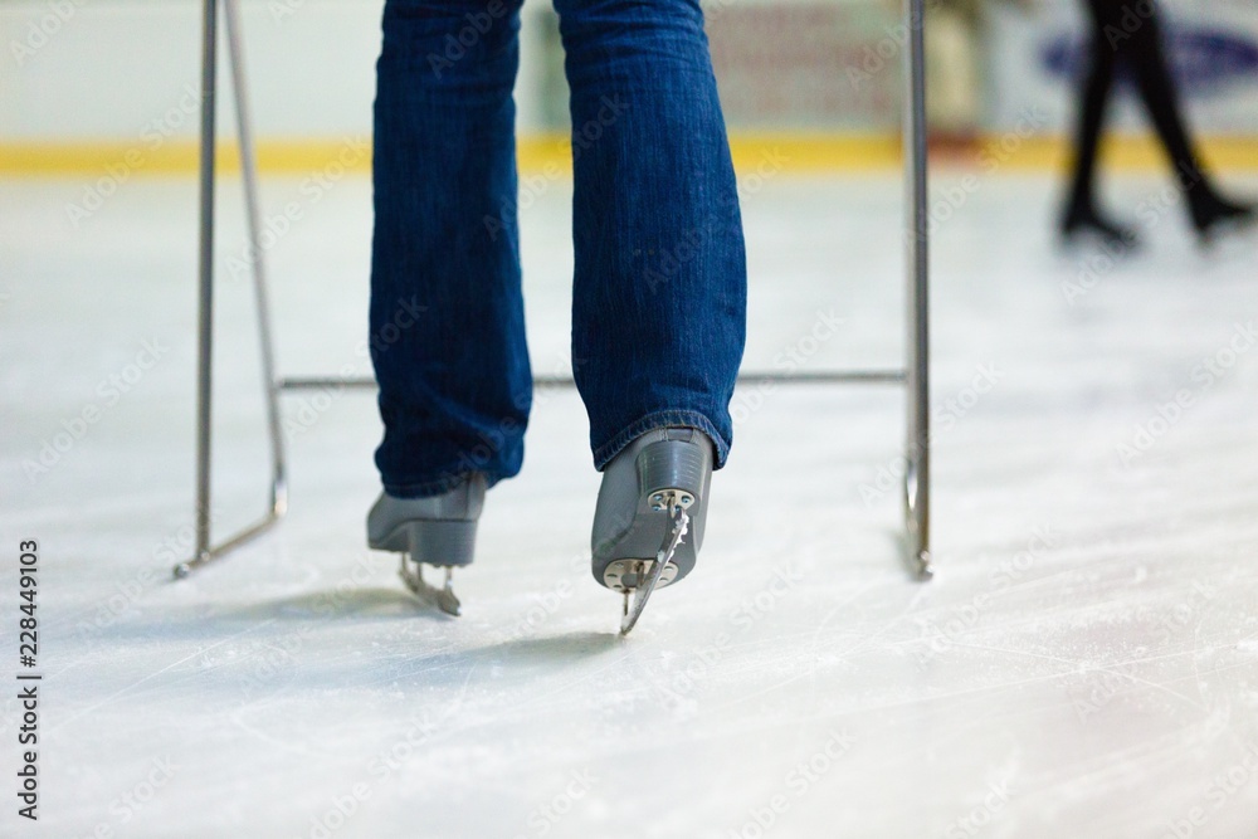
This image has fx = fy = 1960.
| distance from camera to the ice skate at (651, 516) (m) | 1.9 |
| the ice skate at (651, 516) measured width (m) | 0.1 |
| camera range to the skate blade at (640, 593) (m) | 2.1 |
